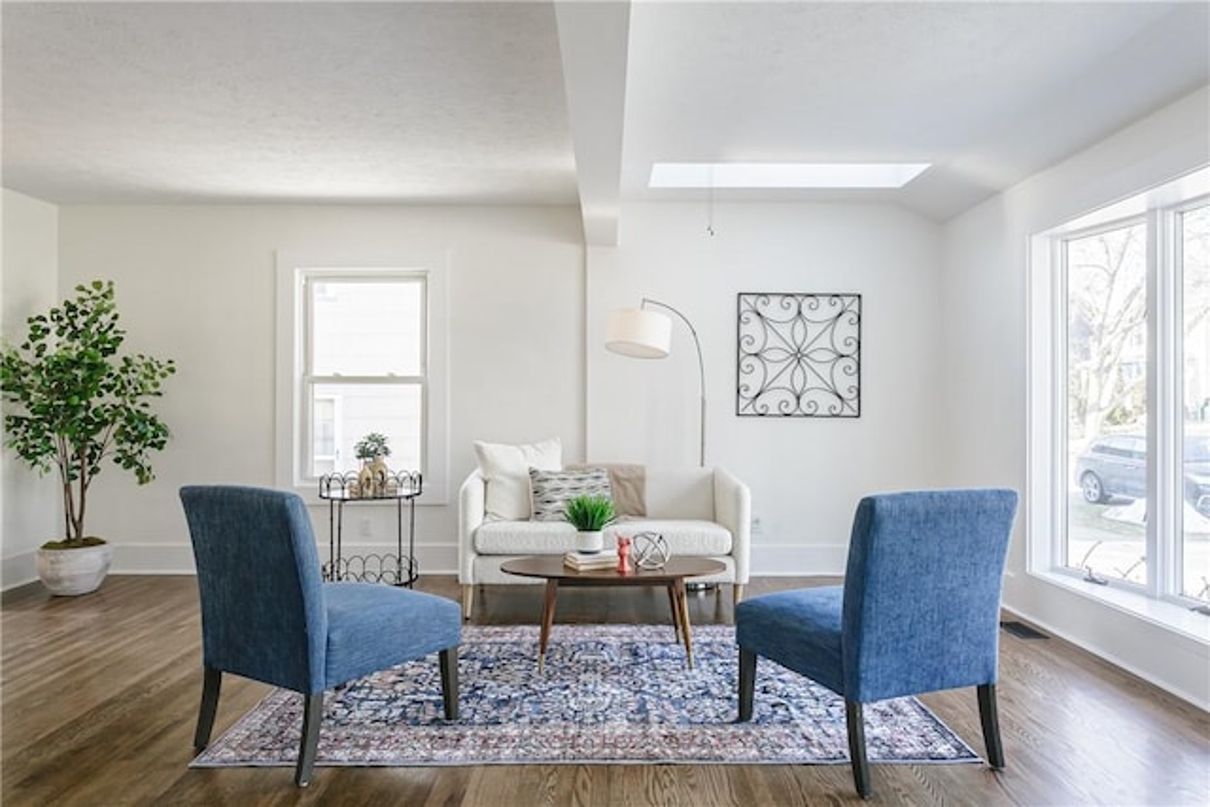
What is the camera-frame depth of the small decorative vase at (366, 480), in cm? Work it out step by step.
Opposite edges: (365, 459), (365, 498)
True span parallel to the image plane ≈ 23.3 cm
Apparent span = 498 − 459 = 39 px
Focal length ≈ 770 px
Depth = focal length × true span ÷ apparent span = 770 × 23.3 ÷ 39 = 460.0 cm
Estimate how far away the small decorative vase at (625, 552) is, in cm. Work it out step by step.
Opposite edges: (624, 535), (624, 574)
True span parallel to the image plane ≈ 17.3 cm
Apparent span = 574 − 535 = 39 px
Depth = focal length × true span ÷ apparent span = 770 × 17.3 ÷ 39 = 341.6 cm
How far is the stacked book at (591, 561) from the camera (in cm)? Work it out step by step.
Opposite edges: (563, 561), (617, 561)
True span parallel to the image plane ≈ 24.1 cm
Apparent span = 617 − 563 = 54 px
Depth = focal length × true span ÷ apparent span = 770 × 24.1 ÷ 54 = 343.6 cm
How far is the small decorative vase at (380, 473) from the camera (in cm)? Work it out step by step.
Opposite edges: (376, 454), (382, 495)
True span parallel to the image plane ≈ 25.3 cm
Apparent span = √((382 − 376)² + (495 − 454)²) = 41 px
Depth = focal length × true span ÷ apparent span = 770 × 25.3 ÷ 41 = 475.1 cm
